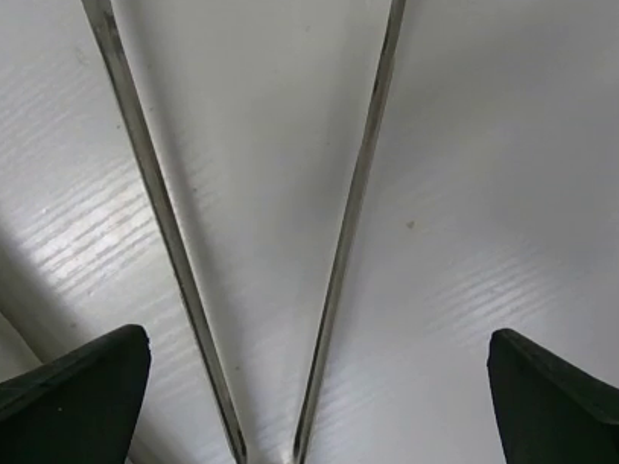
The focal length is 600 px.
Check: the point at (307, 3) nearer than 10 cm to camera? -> no
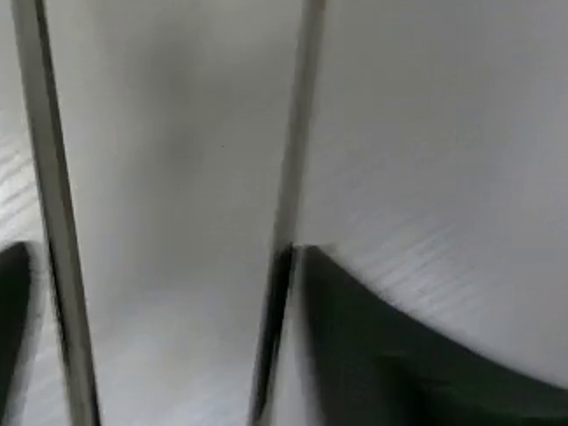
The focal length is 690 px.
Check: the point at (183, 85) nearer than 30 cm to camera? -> yes
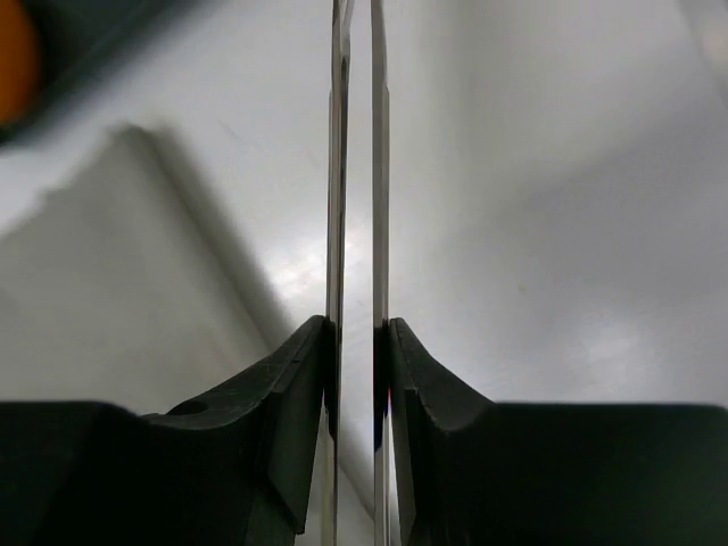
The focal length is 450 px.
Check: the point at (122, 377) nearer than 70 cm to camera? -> yes
